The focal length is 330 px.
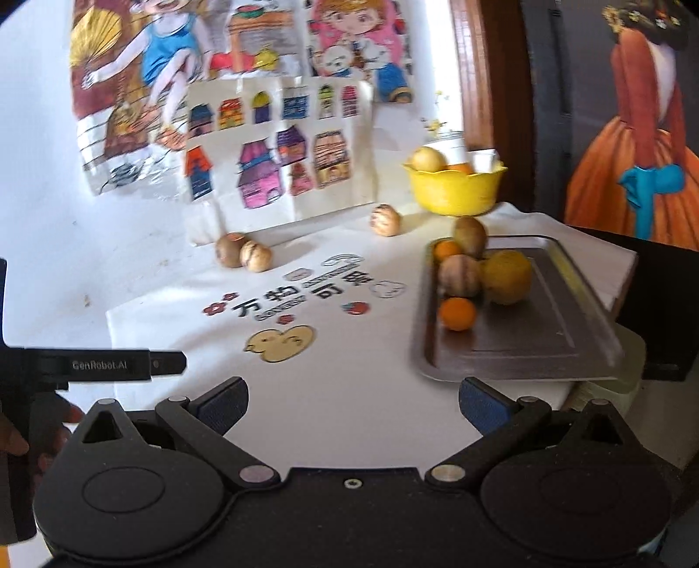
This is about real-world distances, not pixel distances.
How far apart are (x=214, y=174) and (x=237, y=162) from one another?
41 millimetres

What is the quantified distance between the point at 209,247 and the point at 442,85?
0.612 m

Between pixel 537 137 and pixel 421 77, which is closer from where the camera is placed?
pixel 421 77

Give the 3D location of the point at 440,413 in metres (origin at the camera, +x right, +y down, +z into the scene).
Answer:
(0.063, 0.082, 0.222)

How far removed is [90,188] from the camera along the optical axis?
0.332 m

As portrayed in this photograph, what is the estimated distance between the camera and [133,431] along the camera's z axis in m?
0.060

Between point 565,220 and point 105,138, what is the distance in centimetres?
106.3

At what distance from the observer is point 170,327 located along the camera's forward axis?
0.357m

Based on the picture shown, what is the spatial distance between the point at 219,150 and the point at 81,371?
41.0cm

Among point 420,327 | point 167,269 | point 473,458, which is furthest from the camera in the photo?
point 167,269

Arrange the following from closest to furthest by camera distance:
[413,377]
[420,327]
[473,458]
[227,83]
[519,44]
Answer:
1. [473,458]
2. [413,377]
3. [420,327]
4. [227,83]
5. [519,44]

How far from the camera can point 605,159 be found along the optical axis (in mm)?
630

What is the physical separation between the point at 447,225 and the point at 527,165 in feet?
1.338

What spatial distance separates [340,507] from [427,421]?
0.604ft

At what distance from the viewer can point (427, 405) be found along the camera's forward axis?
0.231 m

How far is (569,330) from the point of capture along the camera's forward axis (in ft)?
0.886

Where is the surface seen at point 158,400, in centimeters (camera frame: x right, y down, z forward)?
(-18.0, 9.1, 25.3)

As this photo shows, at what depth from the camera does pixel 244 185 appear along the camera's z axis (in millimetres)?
483

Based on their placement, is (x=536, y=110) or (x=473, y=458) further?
(x=536, y=110)

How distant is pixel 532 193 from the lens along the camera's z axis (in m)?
0.780

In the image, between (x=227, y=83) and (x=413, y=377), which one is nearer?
(x=413, y=377)

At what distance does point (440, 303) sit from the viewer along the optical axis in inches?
13.66

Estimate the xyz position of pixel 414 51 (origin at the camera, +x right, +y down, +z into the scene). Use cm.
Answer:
(13.5, -55.5, 56.0)
